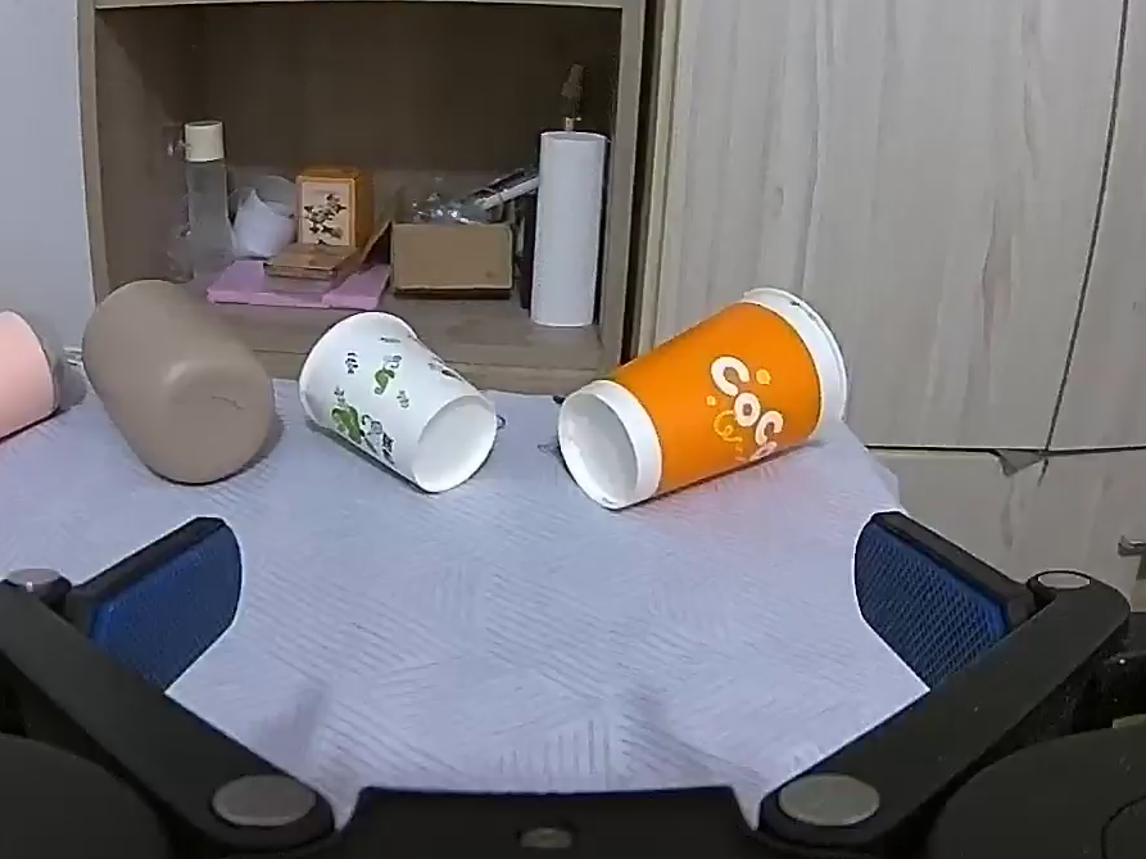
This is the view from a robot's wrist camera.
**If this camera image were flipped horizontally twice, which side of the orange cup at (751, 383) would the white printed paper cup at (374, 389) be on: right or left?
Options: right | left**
left

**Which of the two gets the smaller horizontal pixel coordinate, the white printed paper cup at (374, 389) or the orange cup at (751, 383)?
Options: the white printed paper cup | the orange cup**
the white printed paper cup

